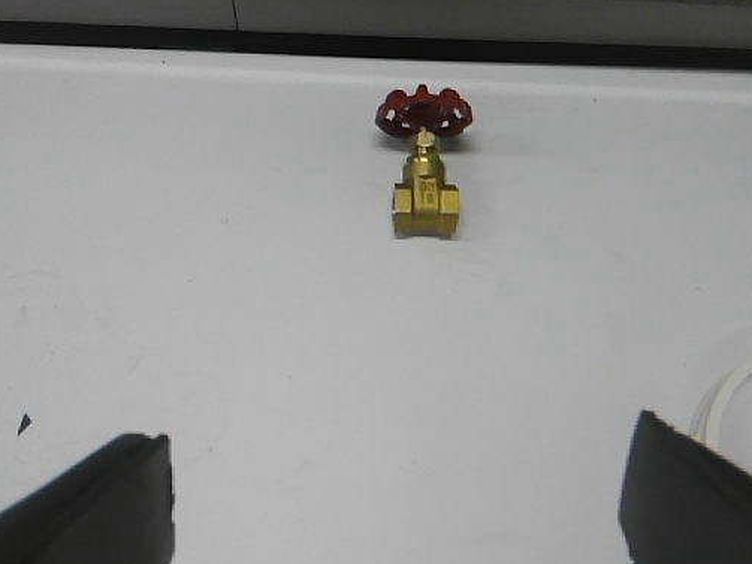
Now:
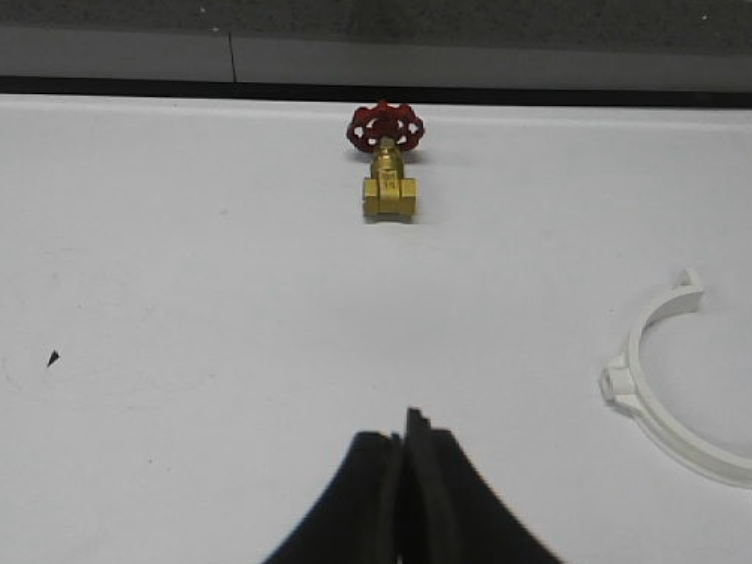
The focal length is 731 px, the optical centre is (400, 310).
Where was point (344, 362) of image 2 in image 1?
[367, 434]
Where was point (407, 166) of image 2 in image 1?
[448, 161]
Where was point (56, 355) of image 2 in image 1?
[27, 419]
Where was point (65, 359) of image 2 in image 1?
[38, 425]
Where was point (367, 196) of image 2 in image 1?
[398, 210]
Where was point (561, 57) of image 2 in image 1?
[649, 11]
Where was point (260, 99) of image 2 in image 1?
[269, 52]
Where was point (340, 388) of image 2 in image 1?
[361, 469]
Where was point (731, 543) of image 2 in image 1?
out of view
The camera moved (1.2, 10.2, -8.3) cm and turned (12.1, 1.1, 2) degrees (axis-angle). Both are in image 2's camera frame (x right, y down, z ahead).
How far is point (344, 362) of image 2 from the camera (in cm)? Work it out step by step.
In image 1: (367, 434)
Lens distortion: small
Without the rotation = (367, 434) rotated by (-12.1, -1.1, -2) degrees = (358, 603)
Shift in y = 603 - 362 = 241 px
Pixels from centre = 603 - 310 = 293 px
Depth = (focal length × move down - pixels from centre × move ahead) / shift = (731 × 10.2 - 293 × (-8.3)) / 241 = (7456.2 - (-2431.9)) / 241 = 9888.1 / 241 = 41.0 cm
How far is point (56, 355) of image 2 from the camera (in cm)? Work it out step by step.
In image 1: (27, 419)
Lens distortion: small
Without the rotation = (27, 419) rotated by (-12.1, -1.1, -2) degrees = (-6, 601)
Shift in y = 601 - 355 = 246 px
Pixels from centre = 601 - 310 = 291 px
Depth = (focal length × move down - pixels from centre × move ahead) / shift = (731 × 10.2 - 291 × (-8.3)) / 246 = (7456.2 - (-2415.3)) / 246 = 9871.5 / 246 = 40.1 cm
